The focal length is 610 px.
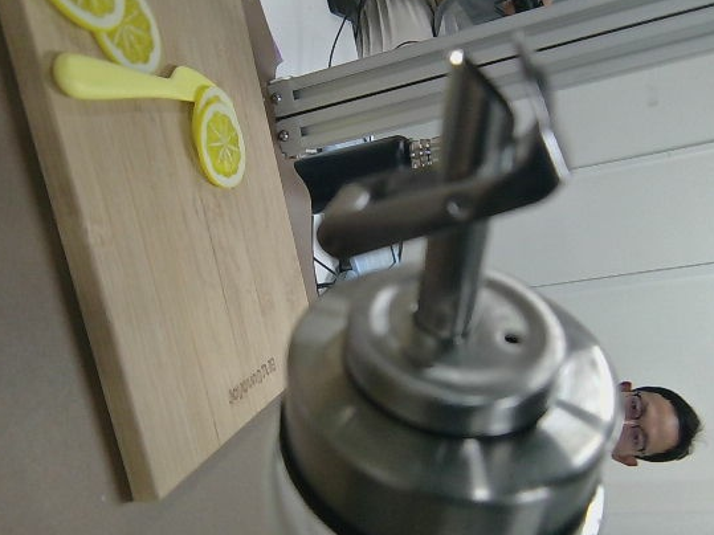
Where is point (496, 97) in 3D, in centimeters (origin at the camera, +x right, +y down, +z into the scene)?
(3.1, -3.8, 14.0)

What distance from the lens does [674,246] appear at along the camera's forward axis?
225.4 cm

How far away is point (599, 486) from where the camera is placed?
0.168m

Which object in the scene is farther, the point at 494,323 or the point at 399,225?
the point at 494,323

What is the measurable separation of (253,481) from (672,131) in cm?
221.3

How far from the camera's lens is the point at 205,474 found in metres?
0.386

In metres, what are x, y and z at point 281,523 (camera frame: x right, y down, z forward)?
(-0.023, 0.078, 0.185)

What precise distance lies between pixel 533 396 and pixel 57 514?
23.1cm

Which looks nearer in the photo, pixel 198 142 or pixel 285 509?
pixel 285 509

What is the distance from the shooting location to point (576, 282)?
2374mm

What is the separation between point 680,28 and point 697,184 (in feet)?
6.586

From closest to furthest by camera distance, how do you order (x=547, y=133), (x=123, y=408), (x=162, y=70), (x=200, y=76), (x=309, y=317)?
(x=547, y=133) < (x=309, y=317) < (x=123, y=408) < (x=162, y=70) < (x=200, y=76)

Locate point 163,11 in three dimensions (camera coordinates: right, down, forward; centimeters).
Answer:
(-12.3, -16.4, 39.2)

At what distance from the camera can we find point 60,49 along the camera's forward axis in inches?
11.73

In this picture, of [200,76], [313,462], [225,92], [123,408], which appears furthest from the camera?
[225,92]

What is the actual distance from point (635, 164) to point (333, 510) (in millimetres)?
2356

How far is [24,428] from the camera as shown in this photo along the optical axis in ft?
0.873

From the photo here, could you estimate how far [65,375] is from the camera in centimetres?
29.2

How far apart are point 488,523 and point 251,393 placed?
0.292 meters

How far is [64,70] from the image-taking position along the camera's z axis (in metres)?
0.290

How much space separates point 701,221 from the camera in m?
2.214

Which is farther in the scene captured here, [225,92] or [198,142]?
[225,92]

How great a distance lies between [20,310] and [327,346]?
173mm
